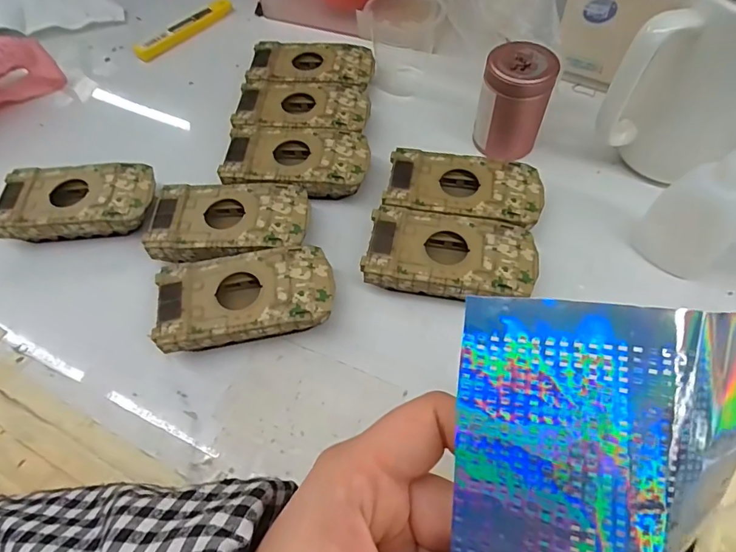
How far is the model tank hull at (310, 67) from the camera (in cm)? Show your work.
Edge pixels: (251, 60), (374, 66)
Actual size ≈ 9.9 cm
Size in pixels = √((374 - 251)² + (66 - 60)²) = 123 px
Focal length ≈ 470 px
Distance = focal length · actual size / size in pixels = 470 · 9.9 / 123 = 37.8 cm
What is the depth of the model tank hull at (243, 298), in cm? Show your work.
Edge pixels: (157, 312), (335, 283)
Actual size ≈ 10.4 cm
Size in pixels = √((335 - 157)² + (312 - 283)²) = 180 px
Distance = focal length · actual size / size in pixels = 470 · 10.4 / 180 = 27.2 cm
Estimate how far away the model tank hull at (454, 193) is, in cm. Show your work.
Edge pixels: (390, 173), (544, 198)
Actual size ≈ 10.2 cm
Size in pixels = √((544 - 390)² + (198 - 173)²) = 156 px
Distance = focal length · actual size / size in pixels = 470 · 10.2 / 156 = 30.7 cm
